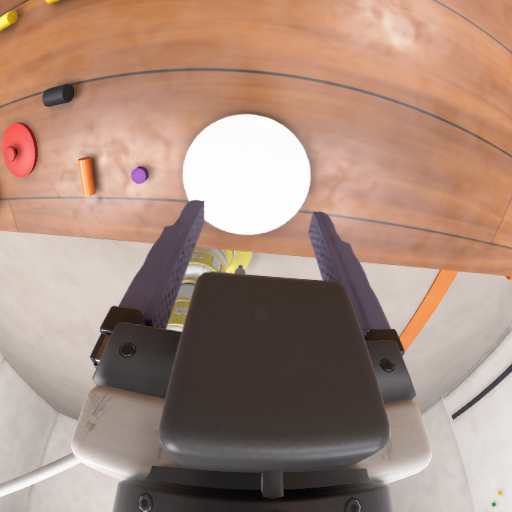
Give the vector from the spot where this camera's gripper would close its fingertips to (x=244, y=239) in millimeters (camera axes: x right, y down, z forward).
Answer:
(-15, 6, 133)

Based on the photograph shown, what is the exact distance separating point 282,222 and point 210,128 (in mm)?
124

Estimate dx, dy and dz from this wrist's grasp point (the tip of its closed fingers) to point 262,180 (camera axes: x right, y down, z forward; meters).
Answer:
(0.005, -0.051, 0.087)

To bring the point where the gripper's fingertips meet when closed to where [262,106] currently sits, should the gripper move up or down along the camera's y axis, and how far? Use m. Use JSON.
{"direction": "up", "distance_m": 0.115}

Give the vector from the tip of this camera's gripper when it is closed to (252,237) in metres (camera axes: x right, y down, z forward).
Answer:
(-0.005, 0.004, 0.131)

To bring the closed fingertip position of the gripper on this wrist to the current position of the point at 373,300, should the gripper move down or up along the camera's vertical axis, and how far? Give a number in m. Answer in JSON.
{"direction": "down", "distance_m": 0.043}

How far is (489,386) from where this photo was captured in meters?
1.762

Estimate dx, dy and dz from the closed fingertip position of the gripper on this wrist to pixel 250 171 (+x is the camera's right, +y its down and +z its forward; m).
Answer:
(-0.007, -0.059, 0.082)

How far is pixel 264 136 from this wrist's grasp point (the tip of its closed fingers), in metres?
0.105

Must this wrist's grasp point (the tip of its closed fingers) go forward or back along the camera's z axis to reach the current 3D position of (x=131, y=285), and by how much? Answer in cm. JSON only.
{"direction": "back", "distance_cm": 7.8}

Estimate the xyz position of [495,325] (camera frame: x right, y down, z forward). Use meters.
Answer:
(2.331, 0.676, 1.685)

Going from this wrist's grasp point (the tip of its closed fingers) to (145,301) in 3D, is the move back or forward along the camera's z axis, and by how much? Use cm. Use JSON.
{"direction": "back", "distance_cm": 8.4}

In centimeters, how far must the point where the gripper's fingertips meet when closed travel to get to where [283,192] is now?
10.4

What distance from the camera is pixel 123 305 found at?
0.080 m

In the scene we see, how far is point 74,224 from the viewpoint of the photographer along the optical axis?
287 millimetres

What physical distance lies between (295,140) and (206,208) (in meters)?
0.116

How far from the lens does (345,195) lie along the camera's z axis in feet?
0.872

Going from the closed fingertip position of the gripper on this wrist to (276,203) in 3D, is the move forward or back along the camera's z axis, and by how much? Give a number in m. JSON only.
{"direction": "forward", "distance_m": 0.099}

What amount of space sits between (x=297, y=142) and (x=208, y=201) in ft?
0.357

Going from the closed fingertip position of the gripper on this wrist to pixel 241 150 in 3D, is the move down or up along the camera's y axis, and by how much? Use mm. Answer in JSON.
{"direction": "up", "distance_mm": 77}
